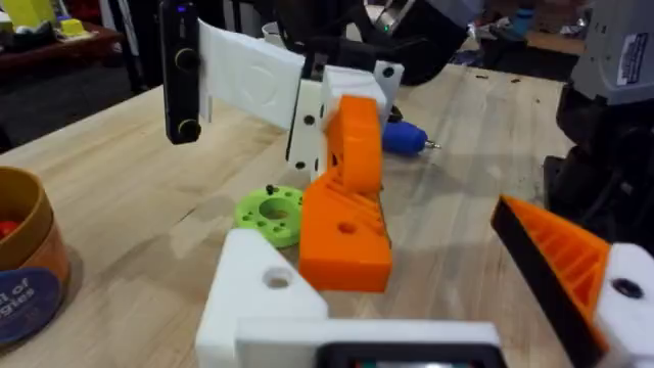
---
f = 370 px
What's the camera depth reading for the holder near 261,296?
12.5 centimetres
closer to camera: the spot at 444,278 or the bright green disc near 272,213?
the spot at 444,278
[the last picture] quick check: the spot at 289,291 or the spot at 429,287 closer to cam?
the spot at 289,291
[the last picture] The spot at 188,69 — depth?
30.2 centimetres
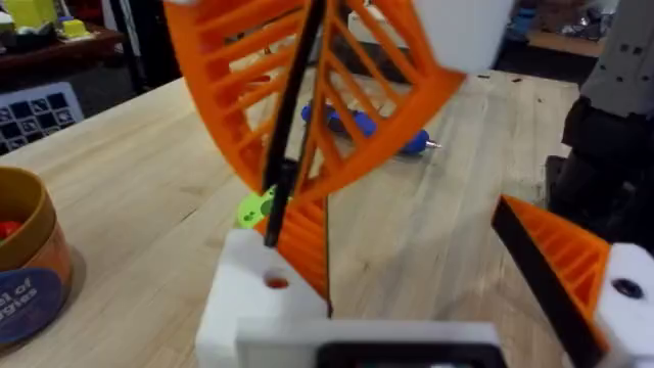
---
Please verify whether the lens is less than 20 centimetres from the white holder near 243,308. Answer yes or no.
yes
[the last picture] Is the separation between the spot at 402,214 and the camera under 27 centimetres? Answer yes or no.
no
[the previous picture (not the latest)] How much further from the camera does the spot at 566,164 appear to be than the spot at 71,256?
7.4 centimetres
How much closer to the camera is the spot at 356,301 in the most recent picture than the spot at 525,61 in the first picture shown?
136.0 centimetres
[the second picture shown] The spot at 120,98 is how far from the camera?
289.3 centimetres
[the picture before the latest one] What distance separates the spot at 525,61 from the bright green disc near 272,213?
171.8 centimetres
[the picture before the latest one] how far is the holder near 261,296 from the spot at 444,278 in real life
28.5 centimetres
